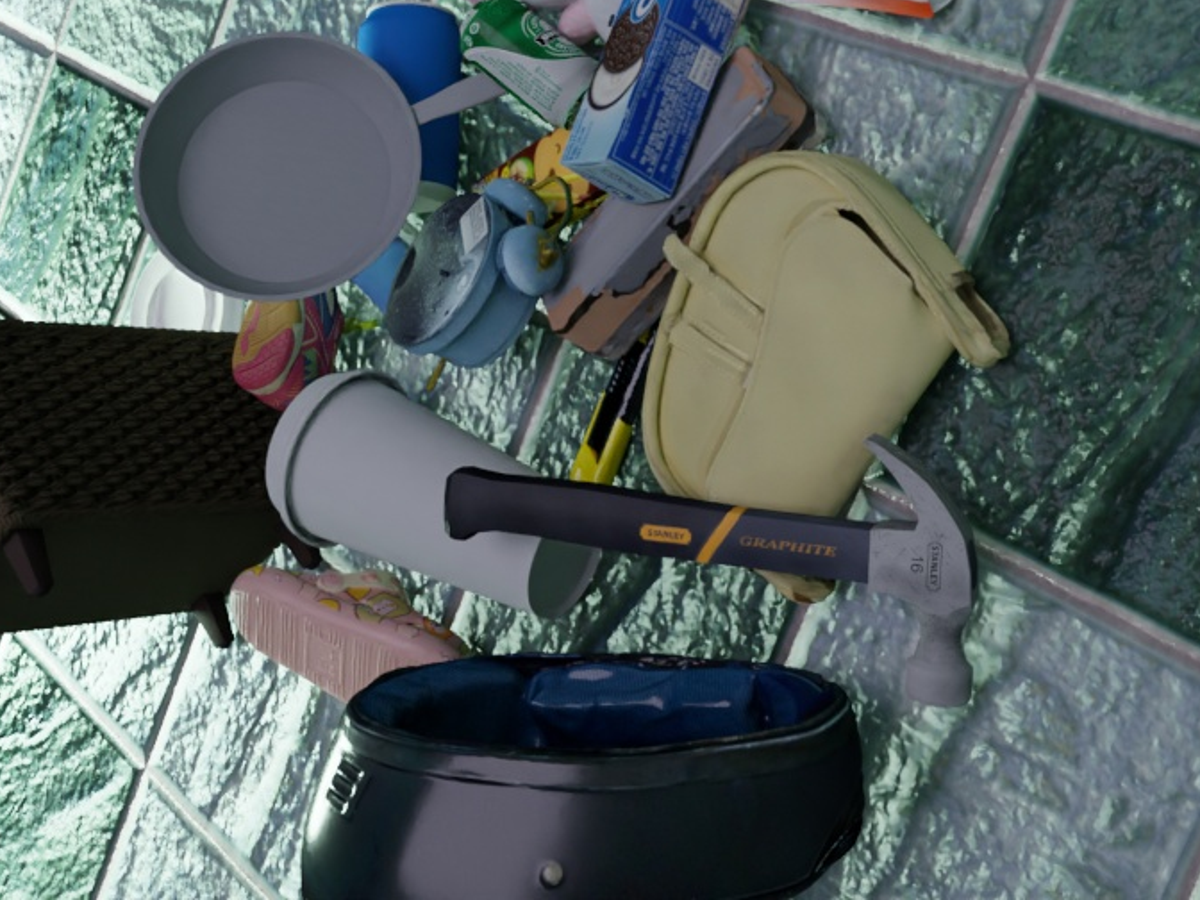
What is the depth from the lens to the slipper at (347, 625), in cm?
116.3
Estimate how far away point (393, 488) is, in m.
1.049
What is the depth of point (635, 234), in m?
1.014
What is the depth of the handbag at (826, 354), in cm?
95.6
